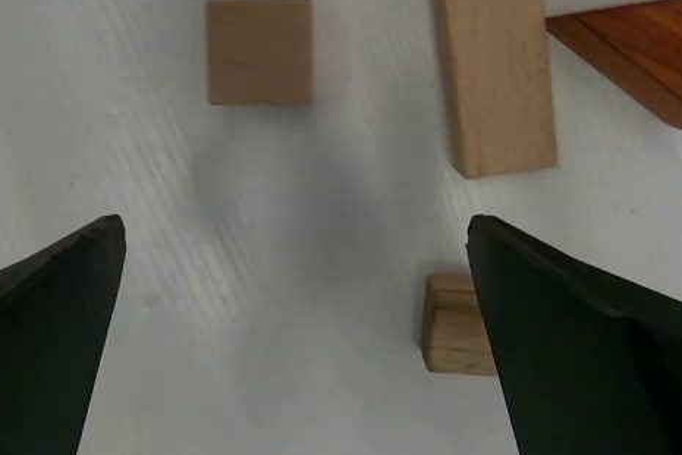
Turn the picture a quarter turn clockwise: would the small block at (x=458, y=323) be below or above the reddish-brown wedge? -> above
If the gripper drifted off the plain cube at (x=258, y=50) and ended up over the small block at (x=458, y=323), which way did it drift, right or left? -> right
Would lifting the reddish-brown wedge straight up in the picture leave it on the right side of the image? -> yes
